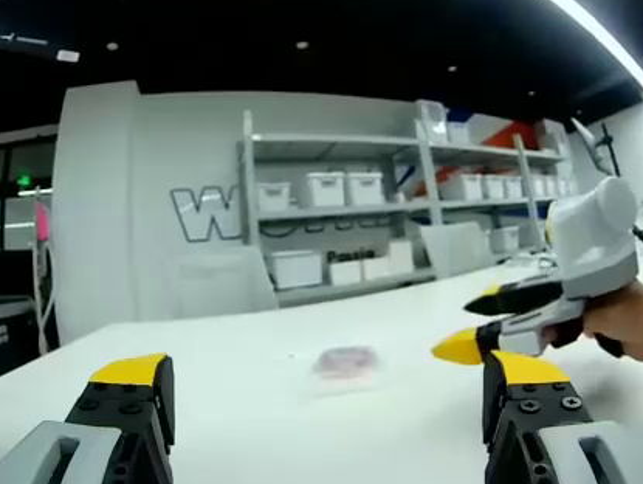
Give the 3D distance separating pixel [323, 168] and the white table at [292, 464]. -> 3.00 m
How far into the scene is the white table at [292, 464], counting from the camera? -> 0.20 m
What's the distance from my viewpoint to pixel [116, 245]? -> 2.24 m
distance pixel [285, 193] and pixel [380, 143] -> 0.96 m
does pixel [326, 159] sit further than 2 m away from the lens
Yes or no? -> Yes
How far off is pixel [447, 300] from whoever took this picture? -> 0.84 m
